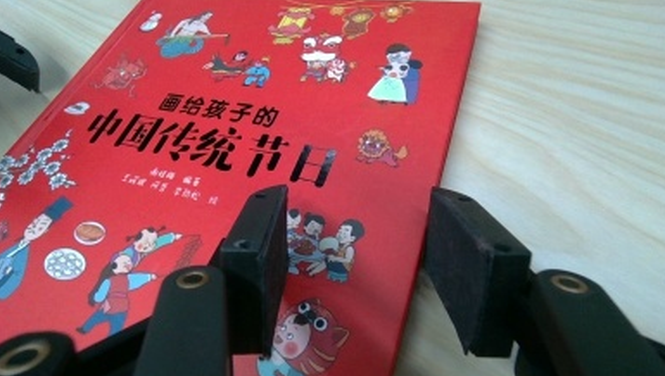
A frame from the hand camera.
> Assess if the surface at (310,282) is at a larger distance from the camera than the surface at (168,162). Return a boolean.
False
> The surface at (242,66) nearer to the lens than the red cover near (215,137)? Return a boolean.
False
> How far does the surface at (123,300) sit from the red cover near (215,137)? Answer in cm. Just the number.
6.2
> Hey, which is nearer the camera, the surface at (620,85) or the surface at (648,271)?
surface at (648,271)
